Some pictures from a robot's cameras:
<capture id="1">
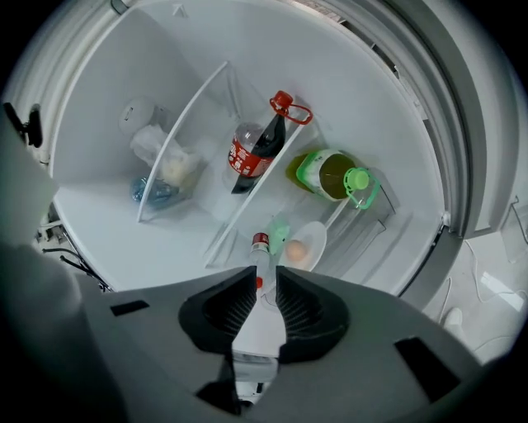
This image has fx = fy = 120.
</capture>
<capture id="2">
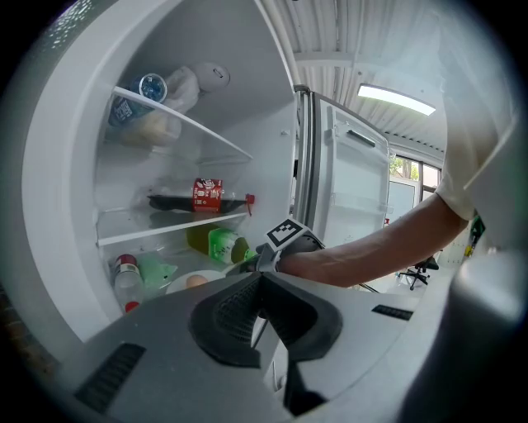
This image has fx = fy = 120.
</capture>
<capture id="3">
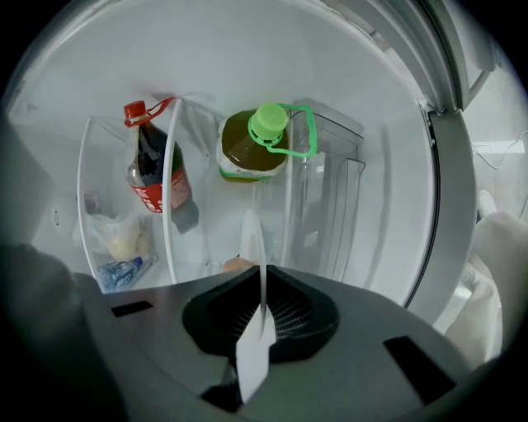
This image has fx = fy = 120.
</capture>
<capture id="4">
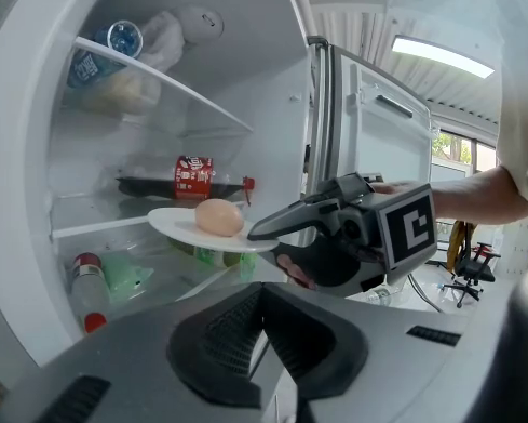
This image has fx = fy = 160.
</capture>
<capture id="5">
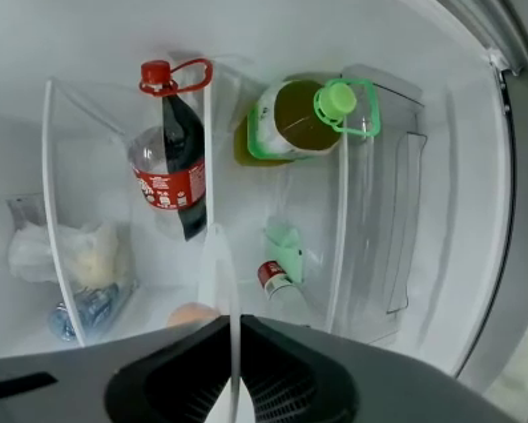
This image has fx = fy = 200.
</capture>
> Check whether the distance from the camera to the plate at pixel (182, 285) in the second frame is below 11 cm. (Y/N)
N.
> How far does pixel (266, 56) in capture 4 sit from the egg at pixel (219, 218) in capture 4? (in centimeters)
46.0 cm.
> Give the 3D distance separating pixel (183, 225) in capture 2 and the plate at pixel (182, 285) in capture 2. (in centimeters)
16.1 cm.
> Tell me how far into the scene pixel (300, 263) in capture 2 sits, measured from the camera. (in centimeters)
15.6 cm.
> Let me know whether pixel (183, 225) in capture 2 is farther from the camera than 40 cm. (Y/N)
N.
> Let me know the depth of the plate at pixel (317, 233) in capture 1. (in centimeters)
24.7 cm.
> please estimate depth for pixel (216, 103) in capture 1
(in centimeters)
39.4 cm.
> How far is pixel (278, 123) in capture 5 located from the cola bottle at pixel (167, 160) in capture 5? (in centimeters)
13.1 cm.
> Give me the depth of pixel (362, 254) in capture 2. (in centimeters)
12.5 cm.
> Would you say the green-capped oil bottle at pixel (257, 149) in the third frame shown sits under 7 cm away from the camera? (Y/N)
N.
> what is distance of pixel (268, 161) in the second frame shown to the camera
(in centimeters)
40.4 cm.
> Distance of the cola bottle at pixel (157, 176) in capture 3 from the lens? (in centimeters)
15.1 cm.
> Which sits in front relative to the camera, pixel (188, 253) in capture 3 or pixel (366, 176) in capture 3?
Pixel (366, 176) in capture 3.
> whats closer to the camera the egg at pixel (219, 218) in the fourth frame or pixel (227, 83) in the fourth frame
The egg at pixel (219, 218) in the fourth frame.
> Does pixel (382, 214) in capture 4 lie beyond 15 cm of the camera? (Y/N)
N.
